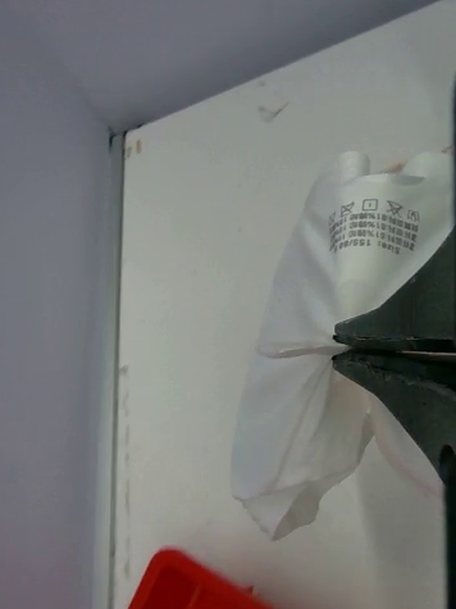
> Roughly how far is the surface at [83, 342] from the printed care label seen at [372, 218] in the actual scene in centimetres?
Roughly 55.4 cm in a straight line.
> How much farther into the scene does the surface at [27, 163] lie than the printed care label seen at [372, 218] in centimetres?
Roughly 50.0 cm.
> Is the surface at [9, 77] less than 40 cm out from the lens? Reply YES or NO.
NO.
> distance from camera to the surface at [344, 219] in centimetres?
16.8 cm.
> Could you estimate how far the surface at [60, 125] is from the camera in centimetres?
That's 76.3 cm.
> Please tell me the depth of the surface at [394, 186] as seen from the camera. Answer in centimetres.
Close to 17.3 cm.
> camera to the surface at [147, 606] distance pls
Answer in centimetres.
Maybe 43.4 cm.
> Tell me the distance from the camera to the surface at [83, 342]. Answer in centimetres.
Its depth is about 66.2 cm.
